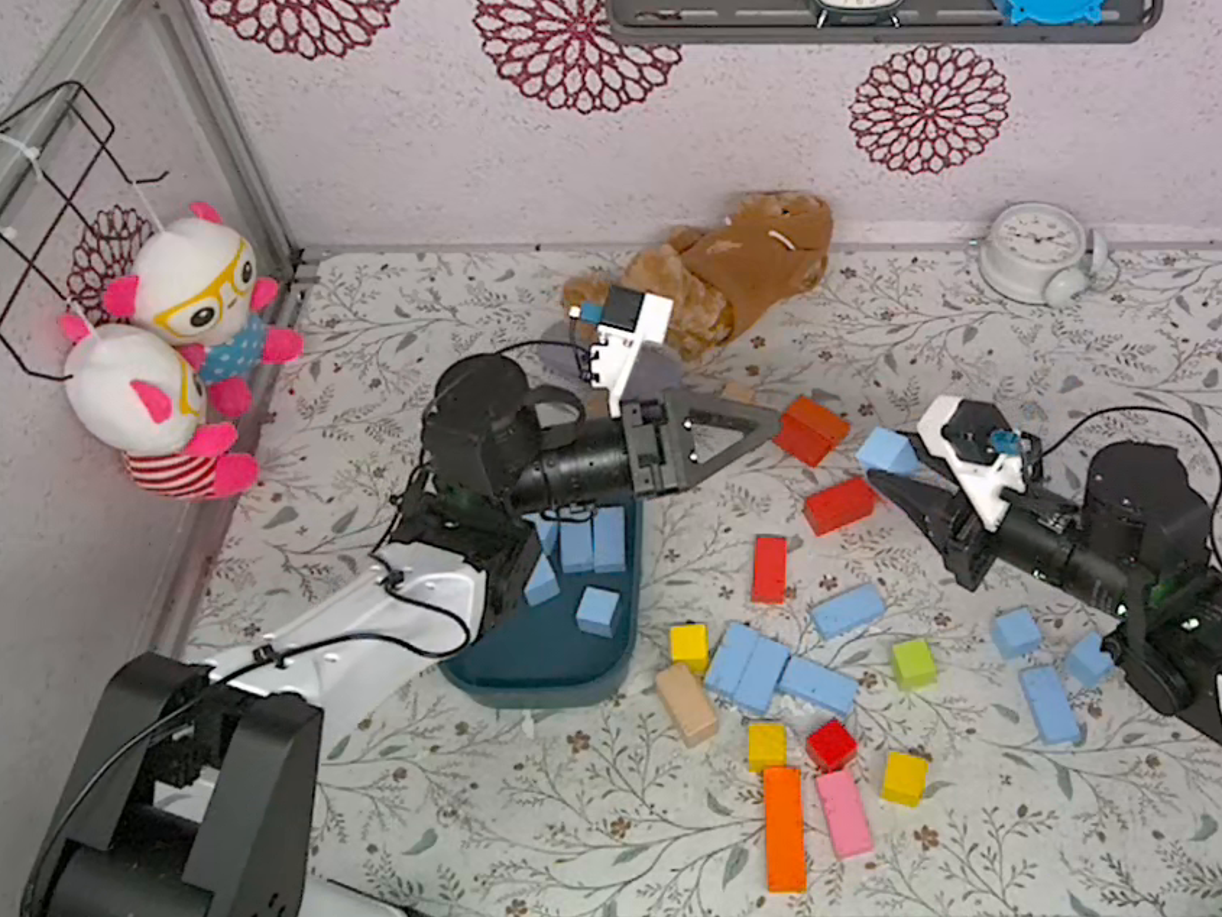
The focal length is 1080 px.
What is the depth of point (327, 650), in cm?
51.7
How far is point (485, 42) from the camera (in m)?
1.08
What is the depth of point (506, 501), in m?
0.67
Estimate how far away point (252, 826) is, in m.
0.44
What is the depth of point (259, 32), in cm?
106.4
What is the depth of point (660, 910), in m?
0.80
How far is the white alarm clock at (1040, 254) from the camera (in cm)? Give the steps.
Opposite edges: (997, 211), (1083, 297)
True size ≈ 14.0 cm
Size in the image = √((1083 − 997)² + (297 − 211)²) = 122 px
Depth = focal length × true size / size in the image = 1080 × 14.0 / 122 = 123.9 cm
